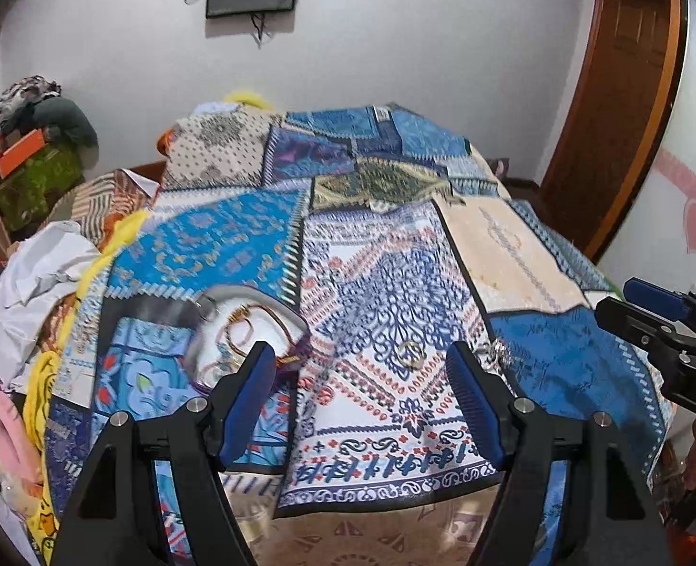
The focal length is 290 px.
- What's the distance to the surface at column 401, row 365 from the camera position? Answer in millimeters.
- Approximately 192 millimeters.
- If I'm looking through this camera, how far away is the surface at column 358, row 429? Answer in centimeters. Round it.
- Around 15 centimeters.
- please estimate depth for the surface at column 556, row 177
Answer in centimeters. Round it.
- Depth: 165 centimeters.
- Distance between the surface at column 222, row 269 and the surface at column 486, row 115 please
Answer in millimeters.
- That's roughly 1825 millimeters.
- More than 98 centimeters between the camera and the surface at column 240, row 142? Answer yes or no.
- No.
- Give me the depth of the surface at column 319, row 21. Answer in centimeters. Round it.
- 93 centimeters or so.
